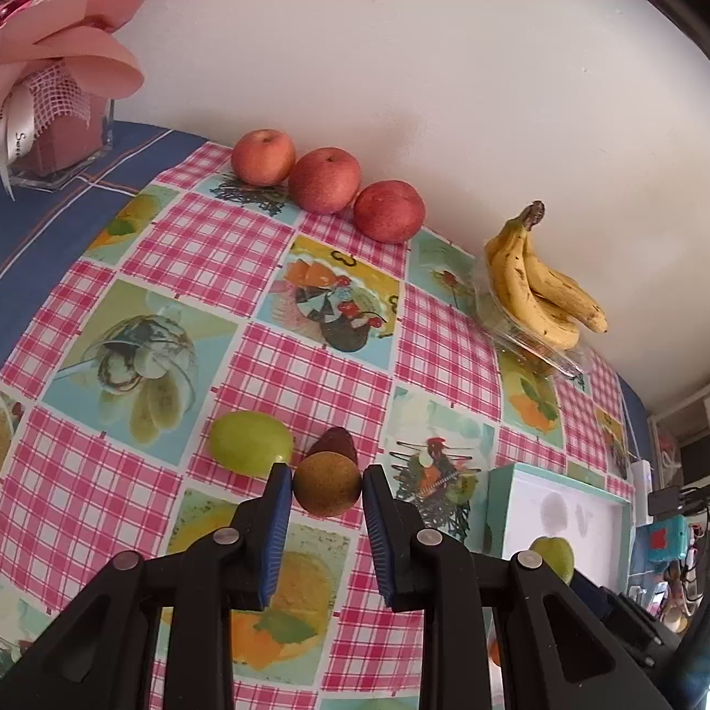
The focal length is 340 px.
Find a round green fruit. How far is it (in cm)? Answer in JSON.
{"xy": [246, 442], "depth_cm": 18.8}
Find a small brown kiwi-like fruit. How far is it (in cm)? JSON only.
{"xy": [327, 481], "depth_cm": 11.9}
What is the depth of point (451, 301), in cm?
36.0
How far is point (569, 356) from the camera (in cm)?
31.3
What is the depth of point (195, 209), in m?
0.281
